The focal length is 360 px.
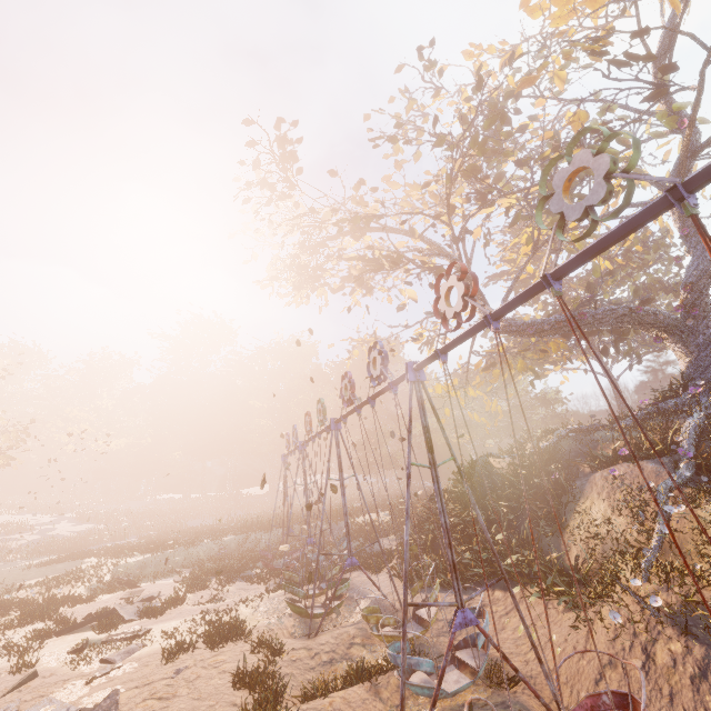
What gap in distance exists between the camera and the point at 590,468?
13453mm

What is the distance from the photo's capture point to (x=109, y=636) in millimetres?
12648

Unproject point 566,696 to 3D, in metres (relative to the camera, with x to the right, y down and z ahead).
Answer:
(4.28, 6.93, 7.23)

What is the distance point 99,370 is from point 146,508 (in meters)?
25.2

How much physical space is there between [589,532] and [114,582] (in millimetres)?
24458

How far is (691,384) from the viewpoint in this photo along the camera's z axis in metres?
15.0

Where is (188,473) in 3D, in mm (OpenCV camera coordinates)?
(-35038, 24795, 74500)

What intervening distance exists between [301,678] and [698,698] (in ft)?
25.8

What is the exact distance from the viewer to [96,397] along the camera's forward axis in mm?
62688

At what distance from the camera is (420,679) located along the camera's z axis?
23.4 ft

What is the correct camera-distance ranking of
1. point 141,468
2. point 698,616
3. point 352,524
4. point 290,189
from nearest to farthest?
point 698,616
point 290,189
point 352,524
point 141,468

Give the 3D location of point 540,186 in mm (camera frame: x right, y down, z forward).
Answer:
(2315, -2120, 4449)

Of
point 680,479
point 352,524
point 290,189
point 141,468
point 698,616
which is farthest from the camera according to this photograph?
point 141,468

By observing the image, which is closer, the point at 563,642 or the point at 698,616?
the point at 698,616

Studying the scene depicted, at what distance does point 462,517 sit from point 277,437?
199ft

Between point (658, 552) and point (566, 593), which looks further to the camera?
point (566, 593)

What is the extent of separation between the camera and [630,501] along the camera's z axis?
35.3 feet

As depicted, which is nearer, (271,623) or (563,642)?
(563,642)

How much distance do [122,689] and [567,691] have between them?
33.6ft

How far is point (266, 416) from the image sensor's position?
72.9 meters

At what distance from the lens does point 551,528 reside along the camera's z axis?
11945 mm

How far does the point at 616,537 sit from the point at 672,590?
2.82 metres

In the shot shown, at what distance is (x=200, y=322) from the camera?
74.6 meters
